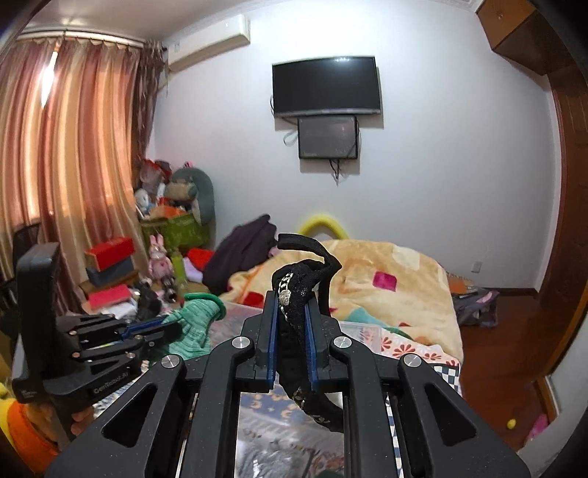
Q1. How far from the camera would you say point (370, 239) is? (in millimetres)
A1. 1549

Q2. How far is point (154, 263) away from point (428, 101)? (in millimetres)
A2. 1956

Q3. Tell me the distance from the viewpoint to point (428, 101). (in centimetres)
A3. 108.0

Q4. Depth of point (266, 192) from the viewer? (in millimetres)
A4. 1682

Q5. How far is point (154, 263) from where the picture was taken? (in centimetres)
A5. 104.5

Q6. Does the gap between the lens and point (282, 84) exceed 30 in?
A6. Yep

